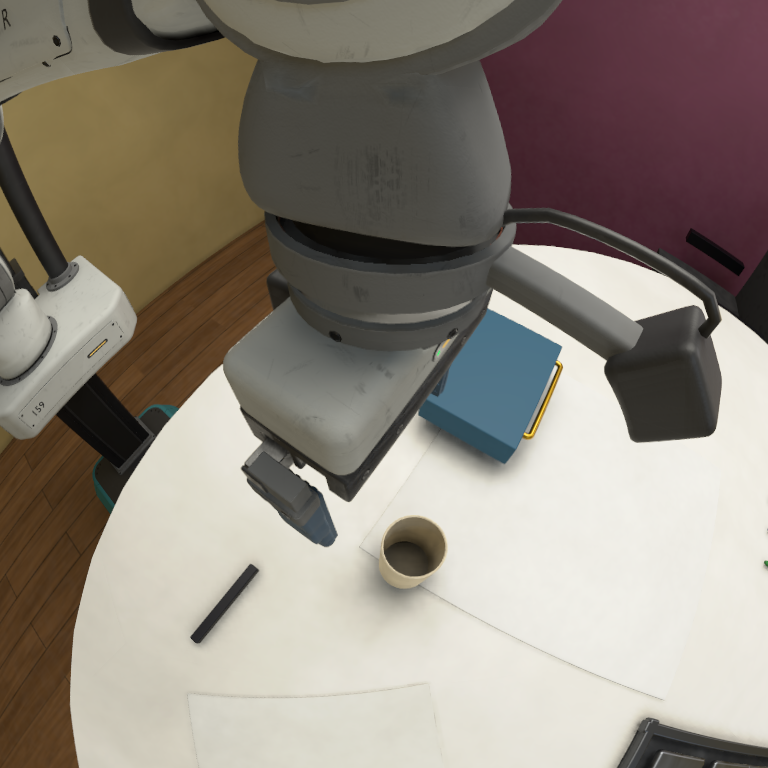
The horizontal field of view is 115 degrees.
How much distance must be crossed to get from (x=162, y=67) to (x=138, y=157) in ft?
1.508

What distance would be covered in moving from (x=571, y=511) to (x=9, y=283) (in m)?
0.977

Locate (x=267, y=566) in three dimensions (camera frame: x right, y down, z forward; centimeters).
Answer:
(-16.7, 26.1, 48.9)

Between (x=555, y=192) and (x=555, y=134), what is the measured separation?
31.6cm

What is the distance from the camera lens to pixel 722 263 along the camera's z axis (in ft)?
3.932

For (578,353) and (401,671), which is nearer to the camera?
(401,671)

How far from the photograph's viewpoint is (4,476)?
119.2cm

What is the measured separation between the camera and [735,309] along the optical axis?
1184 millimetres

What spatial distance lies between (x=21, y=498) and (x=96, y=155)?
1592mm

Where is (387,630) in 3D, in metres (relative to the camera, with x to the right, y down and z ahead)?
(0.005, 0.333, 0.444)

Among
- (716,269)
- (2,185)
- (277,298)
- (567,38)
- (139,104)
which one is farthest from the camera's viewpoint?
(716,269)

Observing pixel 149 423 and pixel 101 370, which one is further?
pixel 101 370

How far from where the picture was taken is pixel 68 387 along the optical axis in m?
0.514

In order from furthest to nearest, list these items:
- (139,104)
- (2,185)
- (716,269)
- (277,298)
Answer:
(716,269) > (139,104) > (2,185) > (277,298)

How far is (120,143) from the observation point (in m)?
1.203

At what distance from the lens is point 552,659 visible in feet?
1.348

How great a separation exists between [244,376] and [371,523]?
0.481 m

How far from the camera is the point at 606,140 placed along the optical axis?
1306 mm

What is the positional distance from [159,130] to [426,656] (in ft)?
7.055

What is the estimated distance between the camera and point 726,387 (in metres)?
0.701

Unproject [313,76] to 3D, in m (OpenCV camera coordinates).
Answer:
(-0.012, -0.054, 0.051)

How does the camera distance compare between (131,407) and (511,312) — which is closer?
(511,312)

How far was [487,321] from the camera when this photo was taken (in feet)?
2.163
